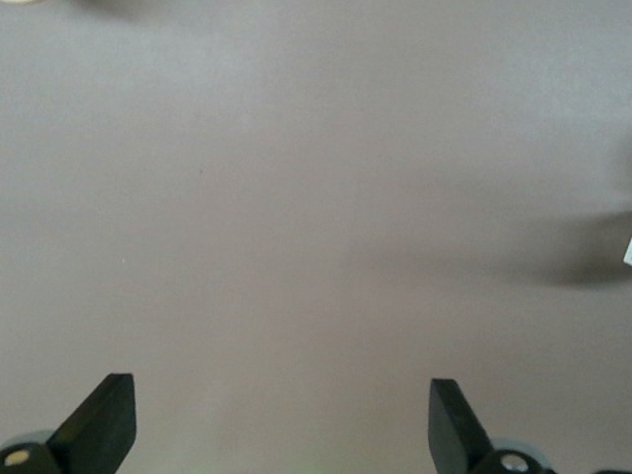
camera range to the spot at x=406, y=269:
63.3 centimetres
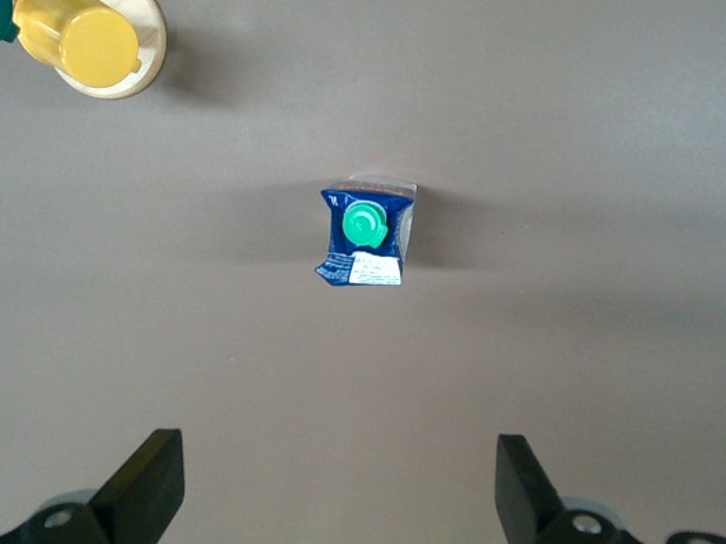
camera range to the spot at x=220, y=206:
60.3 centimetres
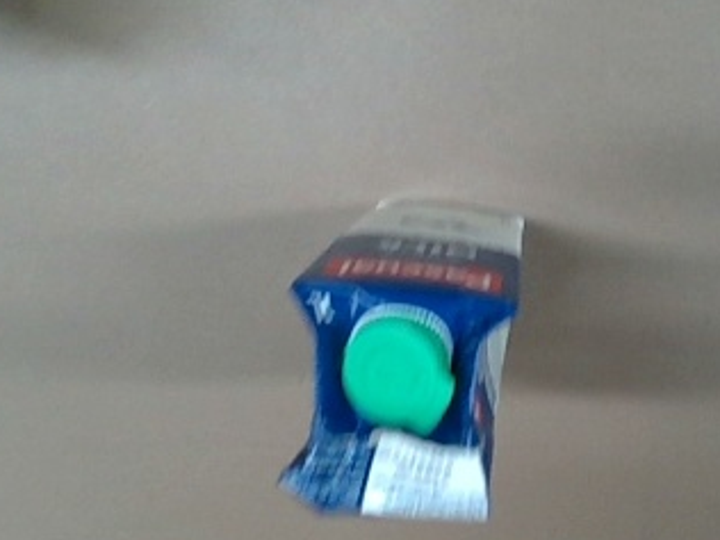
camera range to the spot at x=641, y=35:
41.7 centimetres
